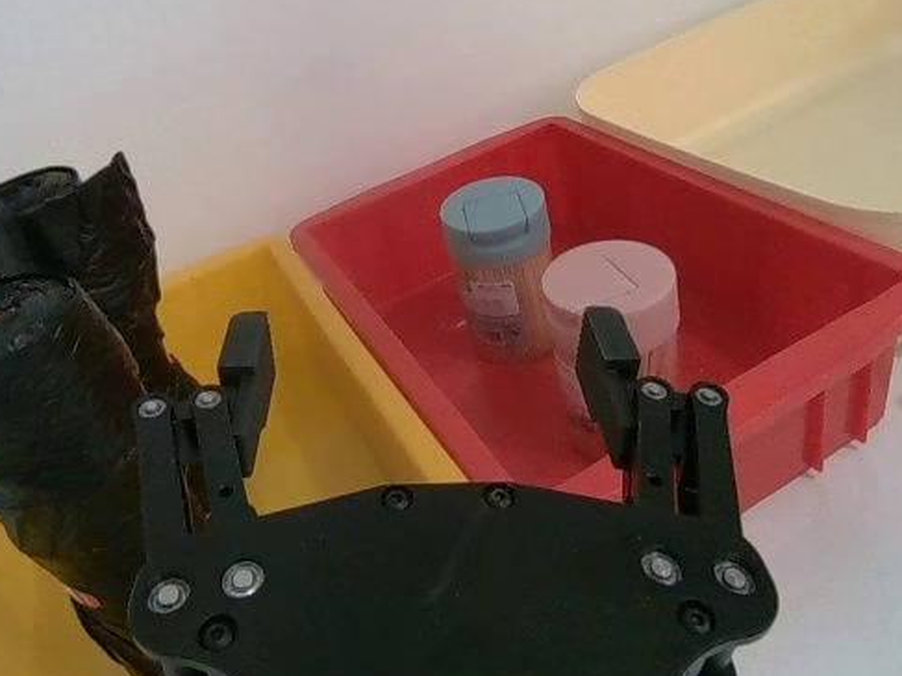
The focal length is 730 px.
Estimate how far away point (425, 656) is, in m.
0.090
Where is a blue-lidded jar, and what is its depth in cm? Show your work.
Pixel: (495, 219)
Edges: (488, 178), (518, 361)
Span in pixels = √((518 - 488)² + (361 - 178)²) = 185 px
Actual span ≈ 9.1 cm
Distance from the camera = focal length · actual span / span in pixels = 730 · 9.1 / 185 = 35.9 cm
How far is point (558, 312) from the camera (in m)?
0.270
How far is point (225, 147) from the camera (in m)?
0.434
